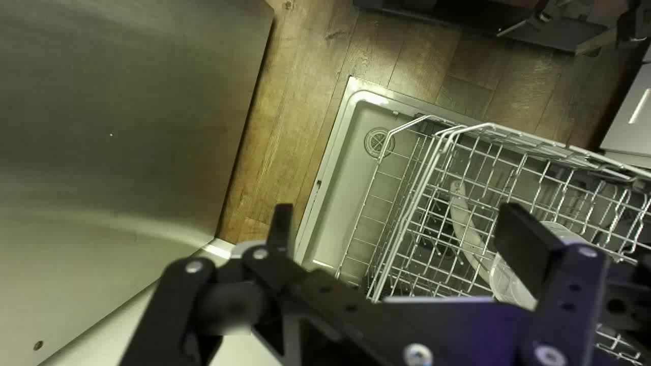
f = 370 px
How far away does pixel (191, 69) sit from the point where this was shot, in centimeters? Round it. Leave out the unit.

75

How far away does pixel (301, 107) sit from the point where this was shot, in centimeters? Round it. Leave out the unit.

118

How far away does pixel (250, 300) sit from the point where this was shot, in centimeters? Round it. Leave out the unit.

12

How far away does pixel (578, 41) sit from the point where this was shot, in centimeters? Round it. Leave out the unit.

98

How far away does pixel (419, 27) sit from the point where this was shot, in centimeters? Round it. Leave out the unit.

109

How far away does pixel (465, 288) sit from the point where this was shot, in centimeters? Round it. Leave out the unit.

72

